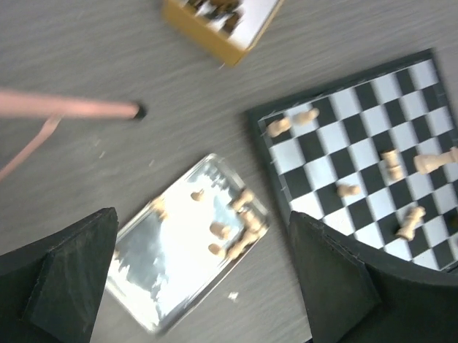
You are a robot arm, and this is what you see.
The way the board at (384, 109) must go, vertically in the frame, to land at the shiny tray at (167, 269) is down.
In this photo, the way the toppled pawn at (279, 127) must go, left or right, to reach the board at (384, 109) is right.
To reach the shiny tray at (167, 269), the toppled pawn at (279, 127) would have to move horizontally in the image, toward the left.
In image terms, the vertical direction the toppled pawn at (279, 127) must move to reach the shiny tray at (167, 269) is down.
